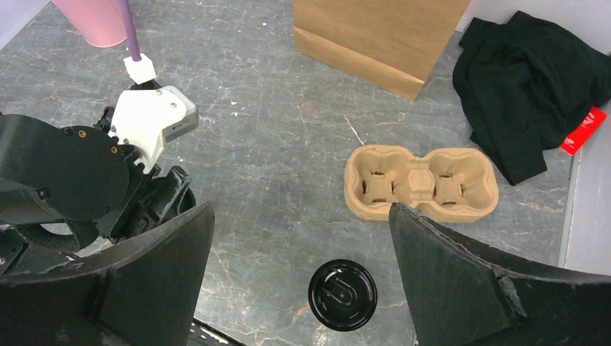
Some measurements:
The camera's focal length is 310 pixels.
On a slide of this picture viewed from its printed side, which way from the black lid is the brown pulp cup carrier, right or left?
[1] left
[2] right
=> [2]
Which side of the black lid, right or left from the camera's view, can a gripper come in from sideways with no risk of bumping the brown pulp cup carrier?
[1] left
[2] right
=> [1]
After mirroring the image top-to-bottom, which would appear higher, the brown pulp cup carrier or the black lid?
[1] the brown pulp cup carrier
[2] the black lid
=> [2]
